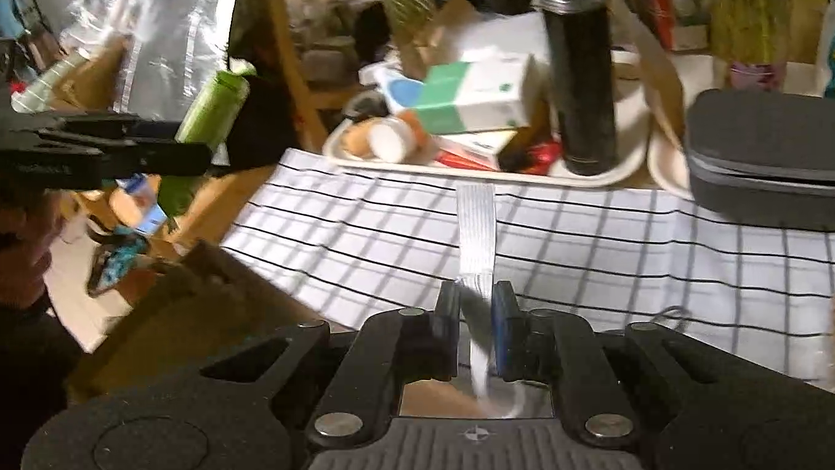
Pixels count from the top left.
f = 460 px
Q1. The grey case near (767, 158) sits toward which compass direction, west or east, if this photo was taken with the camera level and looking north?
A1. East.

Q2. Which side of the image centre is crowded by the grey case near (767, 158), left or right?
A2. Right.

